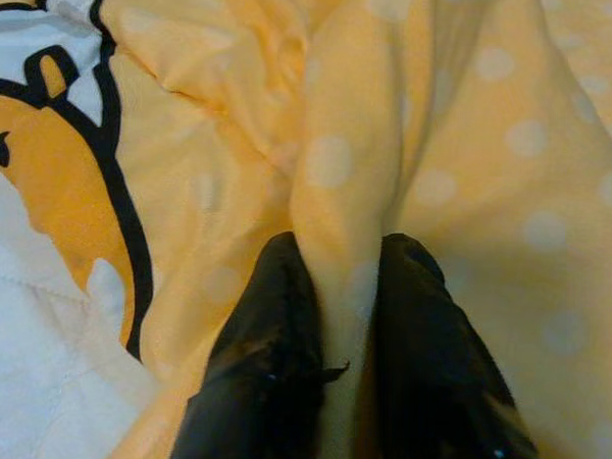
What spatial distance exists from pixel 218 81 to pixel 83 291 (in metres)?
0.075

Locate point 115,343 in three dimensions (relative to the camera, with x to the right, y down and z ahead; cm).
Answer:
(-5.9, 3.5, 12.9)

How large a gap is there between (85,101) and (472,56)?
0.388 feet

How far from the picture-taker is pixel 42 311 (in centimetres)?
13.8

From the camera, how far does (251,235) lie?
0.103m

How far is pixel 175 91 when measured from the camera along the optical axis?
0.129 metres

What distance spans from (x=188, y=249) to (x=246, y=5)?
0.258 ft

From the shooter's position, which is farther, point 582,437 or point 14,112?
point 14,112

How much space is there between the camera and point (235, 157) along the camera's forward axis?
115 mm

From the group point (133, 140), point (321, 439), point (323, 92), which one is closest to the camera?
point (321, 439)

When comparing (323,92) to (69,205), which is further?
(69,205)

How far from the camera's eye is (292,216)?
3.30 inches

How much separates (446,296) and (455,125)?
0.053 metres

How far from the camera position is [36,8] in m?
0.152

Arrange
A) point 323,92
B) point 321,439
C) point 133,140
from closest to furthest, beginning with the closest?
point 321,439 < point 323,92 < point 133,140

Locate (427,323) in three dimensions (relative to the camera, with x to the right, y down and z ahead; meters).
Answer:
(0.019, 0.015, 0.065)

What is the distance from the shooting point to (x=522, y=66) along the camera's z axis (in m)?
0.108

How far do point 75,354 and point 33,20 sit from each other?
0.390 ft

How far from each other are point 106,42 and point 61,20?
0.022 m

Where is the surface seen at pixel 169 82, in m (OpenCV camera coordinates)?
(-0.043, -0.046, 0.128)

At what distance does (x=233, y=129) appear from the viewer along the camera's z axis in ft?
0.393

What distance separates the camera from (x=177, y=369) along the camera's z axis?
100 millimetres

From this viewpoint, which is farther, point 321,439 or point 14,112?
point 14,112
